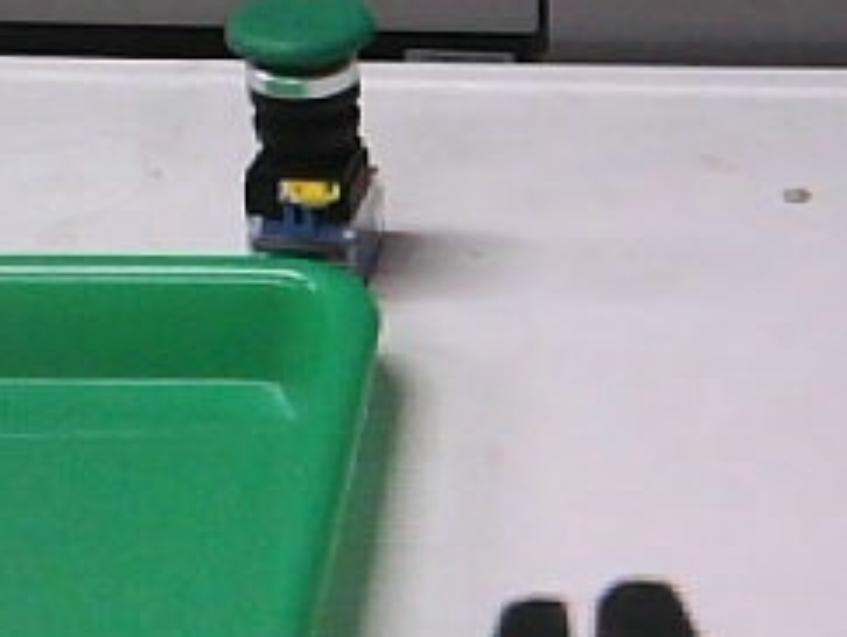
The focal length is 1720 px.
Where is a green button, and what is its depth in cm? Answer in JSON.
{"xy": [288, 29], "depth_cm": 44.0}
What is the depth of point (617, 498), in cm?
39.7
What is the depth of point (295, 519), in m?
0.356
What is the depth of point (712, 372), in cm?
44.1
